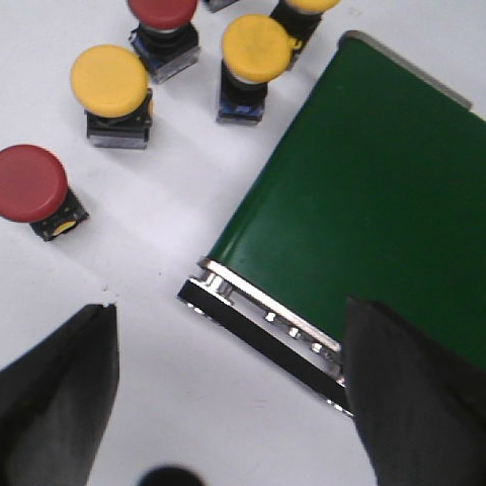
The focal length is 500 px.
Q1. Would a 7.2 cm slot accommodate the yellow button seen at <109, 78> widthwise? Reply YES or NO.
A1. YES.

